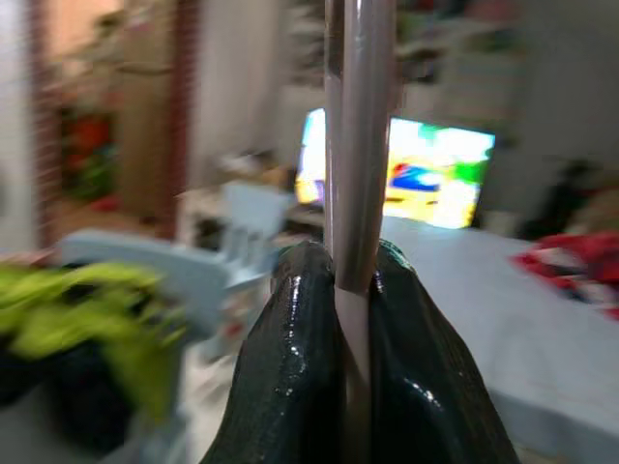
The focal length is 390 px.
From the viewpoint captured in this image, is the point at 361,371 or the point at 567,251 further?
the point at 567,251

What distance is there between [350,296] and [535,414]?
0.36 meters

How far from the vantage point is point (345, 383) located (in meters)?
0.06

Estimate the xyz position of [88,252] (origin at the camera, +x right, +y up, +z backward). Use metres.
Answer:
(-0.499, -0.052, -0.868)

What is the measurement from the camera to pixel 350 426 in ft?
0.21

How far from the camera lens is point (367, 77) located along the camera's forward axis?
0.202ft

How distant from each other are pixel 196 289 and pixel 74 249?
29.5 centimetres

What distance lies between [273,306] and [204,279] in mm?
817

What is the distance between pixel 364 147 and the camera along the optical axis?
0.06m

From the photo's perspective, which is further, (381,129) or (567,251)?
(567,251)

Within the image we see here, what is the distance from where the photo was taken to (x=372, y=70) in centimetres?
6.1

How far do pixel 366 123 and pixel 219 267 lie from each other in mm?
812

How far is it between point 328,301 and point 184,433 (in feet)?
3.14

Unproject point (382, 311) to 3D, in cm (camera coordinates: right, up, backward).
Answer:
(1.2, -1.4, -6.5)

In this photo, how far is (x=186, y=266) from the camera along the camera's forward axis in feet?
2.79

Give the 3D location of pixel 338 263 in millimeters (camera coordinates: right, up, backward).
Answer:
(5, -6, -69)

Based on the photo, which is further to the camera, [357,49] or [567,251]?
[567,251]

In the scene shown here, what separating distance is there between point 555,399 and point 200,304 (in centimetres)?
68.4

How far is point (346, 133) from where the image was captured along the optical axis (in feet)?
0.21

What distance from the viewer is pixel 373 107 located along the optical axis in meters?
0.06

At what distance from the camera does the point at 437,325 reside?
6.3 centimetres
